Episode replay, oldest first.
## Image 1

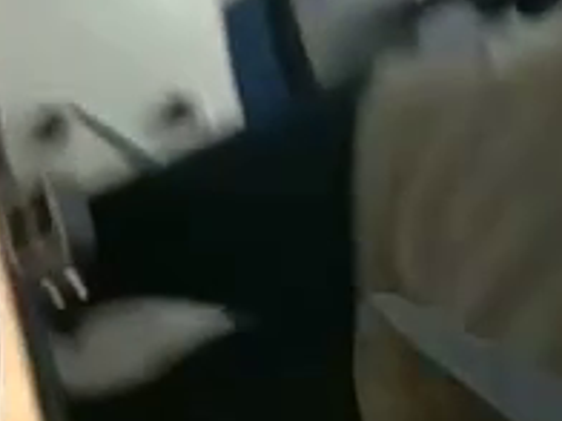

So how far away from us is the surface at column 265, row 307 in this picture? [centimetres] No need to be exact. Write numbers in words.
Seventy-nine centimetres

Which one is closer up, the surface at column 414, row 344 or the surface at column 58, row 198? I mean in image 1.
The surface at column 414, row 344

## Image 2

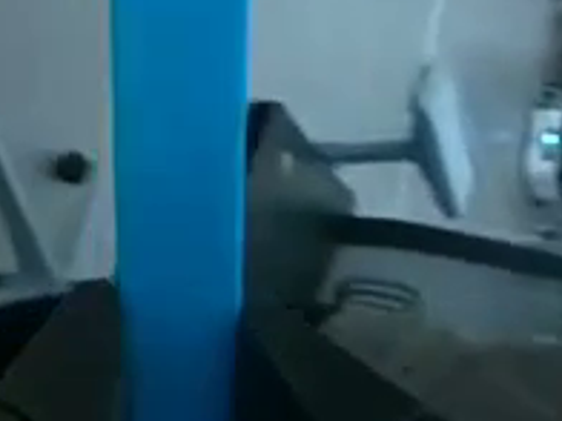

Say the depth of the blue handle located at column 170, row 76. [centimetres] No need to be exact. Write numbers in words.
Ten centimetres

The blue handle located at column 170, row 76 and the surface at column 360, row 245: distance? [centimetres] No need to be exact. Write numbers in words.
One hundred forty centimetres

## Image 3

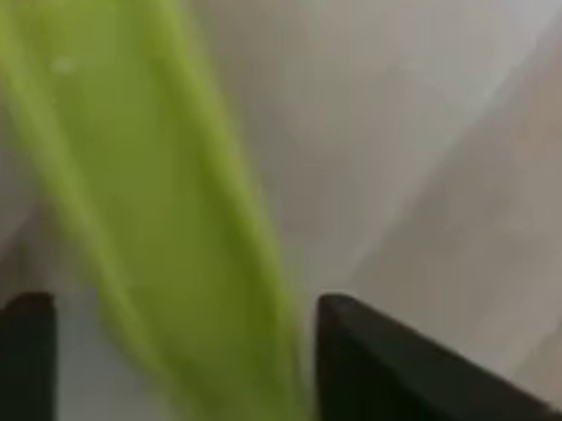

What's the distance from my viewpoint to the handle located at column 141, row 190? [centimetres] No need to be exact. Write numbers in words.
Ten centimetres

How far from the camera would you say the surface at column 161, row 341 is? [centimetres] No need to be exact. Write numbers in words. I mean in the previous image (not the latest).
Ten centimetres

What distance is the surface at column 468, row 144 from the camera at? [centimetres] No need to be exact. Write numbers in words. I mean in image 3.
Thirteen centimetres

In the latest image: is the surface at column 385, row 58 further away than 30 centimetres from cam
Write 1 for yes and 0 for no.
0

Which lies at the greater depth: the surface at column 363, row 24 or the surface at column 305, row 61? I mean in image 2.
The surface at column 363, row 24

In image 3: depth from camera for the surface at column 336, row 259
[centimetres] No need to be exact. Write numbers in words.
Thirteen centimetres

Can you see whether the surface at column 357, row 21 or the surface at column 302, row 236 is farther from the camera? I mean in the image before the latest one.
The surface at column 357, row 21

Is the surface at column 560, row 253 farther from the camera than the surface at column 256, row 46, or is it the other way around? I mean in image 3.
The surface at column 560, row 253

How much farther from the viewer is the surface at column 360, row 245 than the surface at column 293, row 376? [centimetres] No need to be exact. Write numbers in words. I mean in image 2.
One hundred forty-two centimetres

